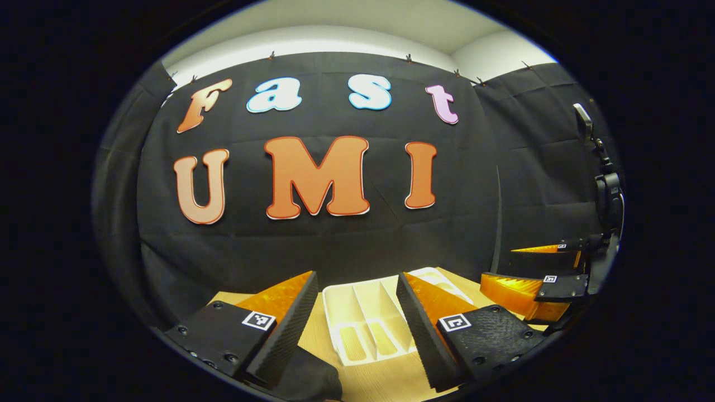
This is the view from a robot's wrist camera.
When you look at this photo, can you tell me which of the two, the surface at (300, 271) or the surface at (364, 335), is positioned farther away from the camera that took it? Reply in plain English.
The more distant is the surface at (300, 271).
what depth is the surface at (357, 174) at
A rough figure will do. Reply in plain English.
The surface at (357, 174) sits about 63 cm away.
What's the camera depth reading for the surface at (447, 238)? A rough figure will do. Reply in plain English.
I'd say 76 cm.
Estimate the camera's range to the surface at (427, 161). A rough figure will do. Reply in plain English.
Estimated at 70 cm.
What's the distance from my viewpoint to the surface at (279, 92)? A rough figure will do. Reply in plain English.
Roughly 55 cm.
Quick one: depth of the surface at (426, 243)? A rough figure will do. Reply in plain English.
Close to 73 cm.
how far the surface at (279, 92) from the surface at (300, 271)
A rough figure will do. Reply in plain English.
About 83 cm.
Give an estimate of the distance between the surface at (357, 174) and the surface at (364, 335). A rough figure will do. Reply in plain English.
It comes to 60 cm.
